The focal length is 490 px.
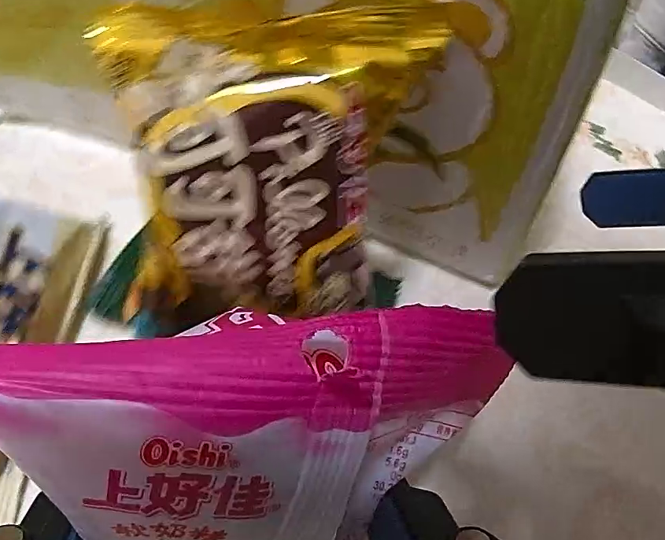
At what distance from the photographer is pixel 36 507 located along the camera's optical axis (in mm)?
72

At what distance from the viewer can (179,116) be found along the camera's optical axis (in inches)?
3.47

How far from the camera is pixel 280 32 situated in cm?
10.1

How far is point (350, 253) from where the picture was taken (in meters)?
0.102

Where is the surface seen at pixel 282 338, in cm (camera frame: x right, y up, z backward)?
(-0.6, -0.9, -6.3)

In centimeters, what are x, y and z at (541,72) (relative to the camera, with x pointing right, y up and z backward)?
(5.6, 5.1, -11.0)

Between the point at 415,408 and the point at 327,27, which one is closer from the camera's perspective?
the point at 415,408

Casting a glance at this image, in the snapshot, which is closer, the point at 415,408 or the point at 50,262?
the point at 415,408

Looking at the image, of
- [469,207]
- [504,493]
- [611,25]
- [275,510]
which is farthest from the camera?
[469,207]

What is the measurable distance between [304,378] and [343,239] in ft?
0.144

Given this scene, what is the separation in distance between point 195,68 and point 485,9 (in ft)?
0.231

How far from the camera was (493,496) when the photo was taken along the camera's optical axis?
129mm

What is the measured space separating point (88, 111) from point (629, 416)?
262 mm

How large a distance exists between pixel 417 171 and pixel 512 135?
35 mm

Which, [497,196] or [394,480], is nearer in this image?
[394,480]

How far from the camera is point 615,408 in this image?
150mm

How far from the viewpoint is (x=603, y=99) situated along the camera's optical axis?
28.8 centimetres

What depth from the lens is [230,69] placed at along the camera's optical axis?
0.090 m

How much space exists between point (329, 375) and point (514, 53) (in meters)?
0.096

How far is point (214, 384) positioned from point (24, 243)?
4.44 inches

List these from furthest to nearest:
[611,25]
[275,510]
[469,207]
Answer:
[469,207]
[611,25]
[275,510]

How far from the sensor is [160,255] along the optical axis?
100 mm

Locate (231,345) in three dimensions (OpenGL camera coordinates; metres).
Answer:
(-0.013, -0.010, -0.061)
